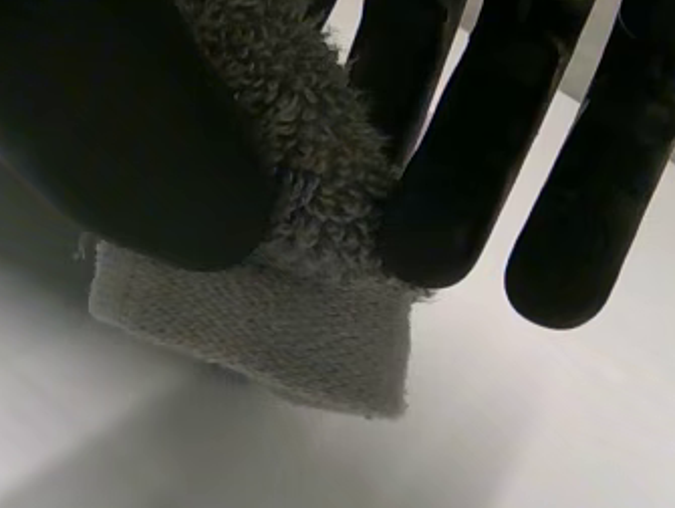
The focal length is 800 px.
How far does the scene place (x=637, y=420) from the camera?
29.7cm

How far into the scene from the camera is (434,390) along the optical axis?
0.258 m

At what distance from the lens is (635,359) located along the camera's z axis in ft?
1.094

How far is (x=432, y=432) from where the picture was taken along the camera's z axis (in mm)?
241

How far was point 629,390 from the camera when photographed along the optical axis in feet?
1.027

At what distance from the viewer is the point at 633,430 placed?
289 millimetres

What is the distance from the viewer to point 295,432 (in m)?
0.214

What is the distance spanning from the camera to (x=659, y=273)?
1.393 ft

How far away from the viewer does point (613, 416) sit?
292mm
